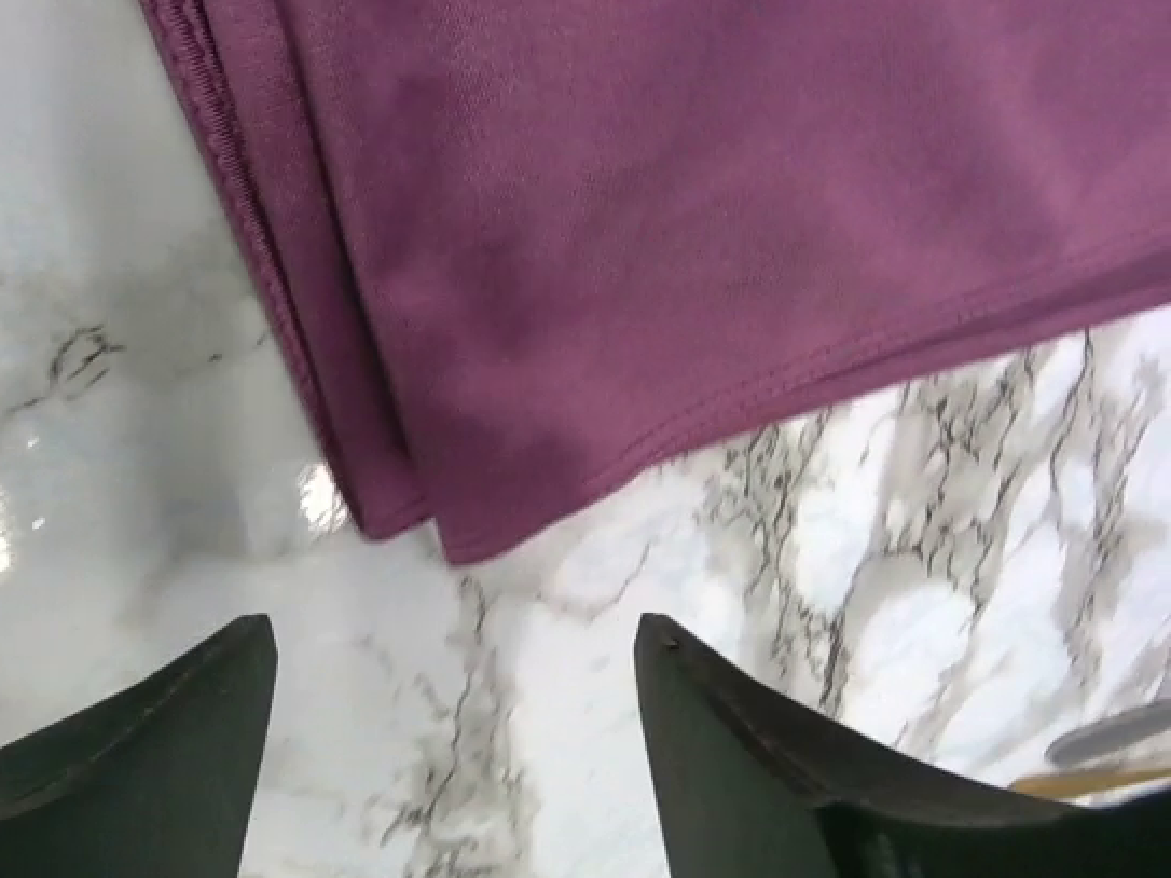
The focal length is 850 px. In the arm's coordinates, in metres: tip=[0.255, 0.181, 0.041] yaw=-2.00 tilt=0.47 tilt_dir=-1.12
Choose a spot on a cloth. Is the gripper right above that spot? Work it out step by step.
Cloth: at (570, 242)
Going straight down, the gripper lands at: (407, 543)
Error right in the picture: about 0.034 m
Error up in the picture: about 0.058 m
Picture right, in the arm's axes = (cos(yaw), sin(yaw)) = (cos(-2.00), sin(-2.00)) = (-0.416, -0.909)
Picture up, in the arm's axes = (-sin(yaw), cos(yaw)) = (0.909, -0.416)
Move = error right * picture right + error up * picture up = 0.034 * (-0.416, -0.909) + 0.058 * (0.909, -0.416) = (0.039, -0.055) m
New position = tip + move = (0.255, 0.181) + (0.039, -0.055) = (0.294, 0.126) m
Distance to move = sqrt(0.039^2 + (-0.055)^2) = 0.067 m
Lined up (within 0.02 m)? 0.067 >= 0.02, so no
